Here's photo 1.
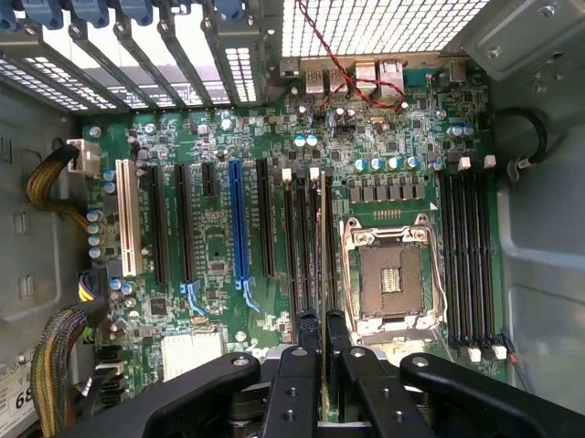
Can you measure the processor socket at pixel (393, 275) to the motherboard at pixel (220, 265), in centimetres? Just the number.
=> 13.6
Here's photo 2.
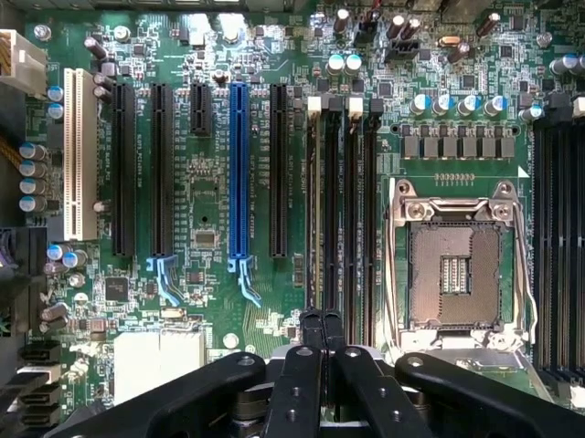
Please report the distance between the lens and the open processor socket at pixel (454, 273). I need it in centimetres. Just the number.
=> 19.4
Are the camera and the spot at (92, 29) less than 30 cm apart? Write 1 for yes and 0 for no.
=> 1
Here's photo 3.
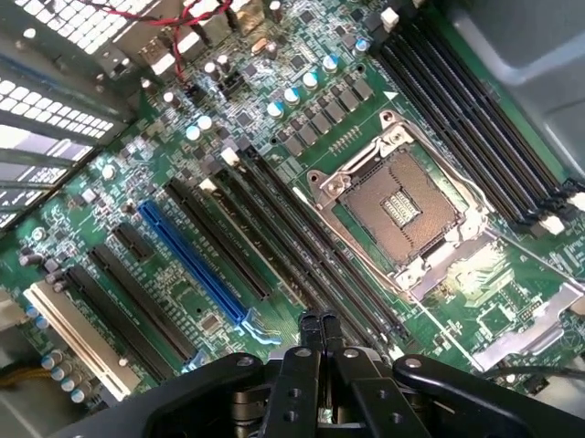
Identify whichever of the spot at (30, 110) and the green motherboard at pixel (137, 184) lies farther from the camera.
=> green motherboard at pixel (137, 184)
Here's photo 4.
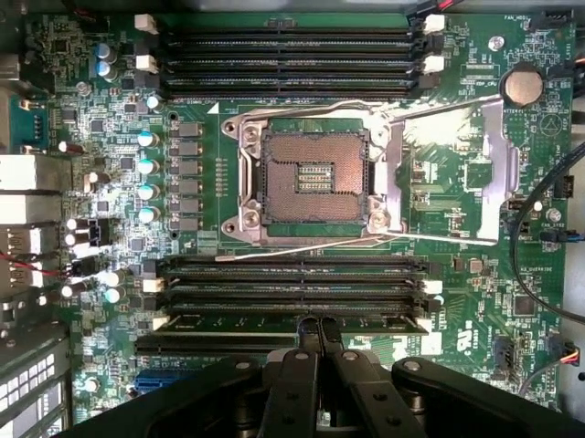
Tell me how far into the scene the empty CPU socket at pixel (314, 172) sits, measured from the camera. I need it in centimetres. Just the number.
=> 19.9
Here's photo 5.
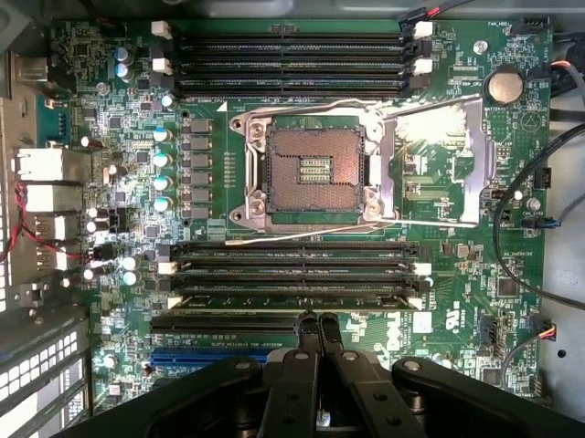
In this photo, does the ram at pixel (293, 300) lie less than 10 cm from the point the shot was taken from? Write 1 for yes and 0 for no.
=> 0
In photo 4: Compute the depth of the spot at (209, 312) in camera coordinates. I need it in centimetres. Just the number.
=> 20.2
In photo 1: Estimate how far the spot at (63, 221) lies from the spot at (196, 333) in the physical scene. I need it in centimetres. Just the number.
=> 12.6
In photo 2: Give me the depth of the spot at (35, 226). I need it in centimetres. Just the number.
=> 19.0
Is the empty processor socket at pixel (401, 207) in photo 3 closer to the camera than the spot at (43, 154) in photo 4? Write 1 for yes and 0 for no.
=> 0
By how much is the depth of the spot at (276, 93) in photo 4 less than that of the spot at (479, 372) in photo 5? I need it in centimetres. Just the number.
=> 3.2
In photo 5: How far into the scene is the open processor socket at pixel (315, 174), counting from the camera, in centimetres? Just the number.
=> 21.8
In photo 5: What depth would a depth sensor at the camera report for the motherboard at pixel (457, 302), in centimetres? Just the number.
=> 22.4
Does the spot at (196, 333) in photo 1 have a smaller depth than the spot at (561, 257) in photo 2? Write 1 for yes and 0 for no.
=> 0
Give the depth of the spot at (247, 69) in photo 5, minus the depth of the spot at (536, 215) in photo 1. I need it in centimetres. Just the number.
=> -3.8
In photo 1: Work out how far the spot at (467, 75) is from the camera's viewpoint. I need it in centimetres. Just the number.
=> 28.7
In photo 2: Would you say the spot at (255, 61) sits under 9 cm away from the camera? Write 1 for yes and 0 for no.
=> 0
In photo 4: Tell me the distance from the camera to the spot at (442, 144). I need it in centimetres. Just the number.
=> 19.9
